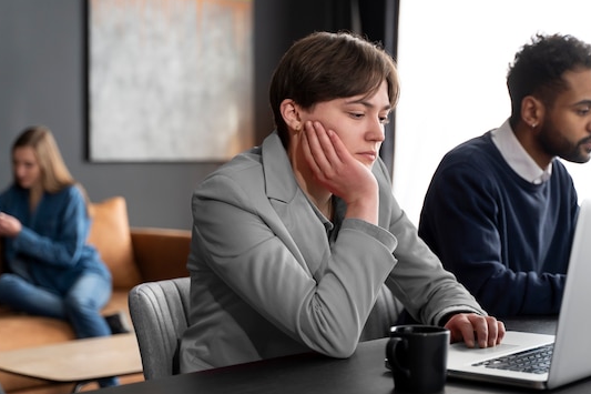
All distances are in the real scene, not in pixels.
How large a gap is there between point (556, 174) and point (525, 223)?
0.22 meters

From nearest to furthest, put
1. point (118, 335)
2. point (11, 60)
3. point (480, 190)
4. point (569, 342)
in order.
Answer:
point (569, 342)
point (480, 190)
point (118, 335)
point (11, 60)

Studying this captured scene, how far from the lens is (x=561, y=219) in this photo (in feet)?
8.31

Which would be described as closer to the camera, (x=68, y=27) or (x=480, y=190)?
(x=480, y=190)

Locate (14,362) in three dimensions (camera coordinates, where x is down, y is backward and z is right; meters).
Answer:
(0.53, -3.12, -0.90)

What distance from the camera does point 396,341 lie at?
131cm

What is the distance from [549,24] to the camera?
456 centimetres

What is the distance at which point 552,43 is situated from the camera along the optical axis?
250 centimetres

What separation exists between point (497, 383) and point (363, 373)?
0.20 m

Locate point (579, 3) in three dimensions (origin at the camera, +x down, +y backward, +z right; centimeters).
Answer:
(-88, -441, 130)

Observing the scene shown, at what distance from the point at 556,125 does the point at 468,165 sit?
11.6 inches

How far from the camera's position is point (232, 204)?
5.42 feet

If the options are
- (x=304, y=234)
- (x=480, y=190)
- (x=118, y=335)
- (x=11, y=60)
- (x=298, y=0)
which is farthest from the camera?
(x=298, y=0)

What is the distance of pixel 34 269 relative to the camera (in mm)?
4309

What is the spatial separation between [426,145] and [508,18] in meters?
0.79

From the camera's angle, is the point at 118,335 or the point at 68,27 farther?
the point at 68,27

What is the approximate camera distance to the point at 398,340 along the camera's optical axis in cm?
131

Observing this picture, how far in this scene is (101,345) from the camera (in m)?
3.36

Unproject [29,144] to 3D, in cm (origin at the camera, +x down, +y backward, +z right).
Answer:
(-23, -434, -118)

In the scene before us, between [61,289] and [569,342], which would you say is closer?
[569,342]

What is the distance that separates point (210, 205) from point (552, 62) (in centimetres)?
120

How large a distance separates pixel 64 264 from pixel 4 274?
0.26 metres

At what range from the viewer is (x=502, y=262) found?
234 cm
